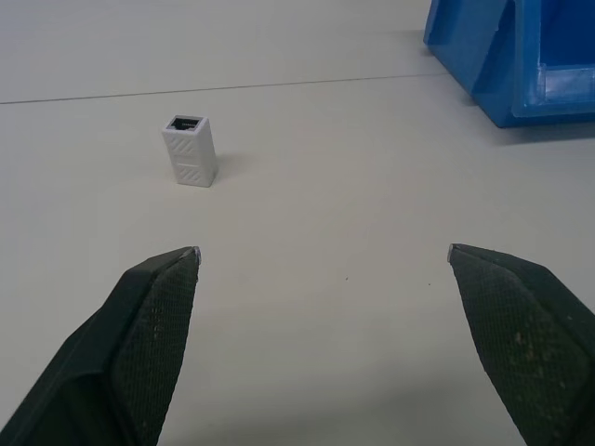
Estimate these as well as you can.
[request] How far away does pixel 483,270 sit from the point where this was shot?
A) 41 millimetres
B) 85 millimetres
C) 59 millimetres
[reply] B) 85 millimetres
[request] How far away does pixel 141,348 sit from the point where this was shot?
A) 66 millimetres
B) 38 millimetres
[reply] A) 66 millimetres
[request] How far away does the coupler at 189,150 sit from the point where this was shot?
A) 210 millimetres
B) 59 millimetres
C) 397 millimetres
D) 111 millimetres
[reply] A) 210 millimetres
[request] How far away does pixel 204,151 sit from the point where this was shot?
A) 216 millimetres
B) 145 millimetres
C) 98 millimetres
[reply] A) 216 millimetres
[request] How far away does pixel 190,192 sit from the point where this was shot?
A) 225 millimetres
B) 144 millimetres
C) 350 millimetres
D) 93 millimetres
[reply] A) 225 millimetres
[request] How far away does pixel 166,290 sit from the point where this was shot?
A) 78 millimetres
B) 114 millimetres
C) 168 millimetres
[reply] A) 78 millimetres
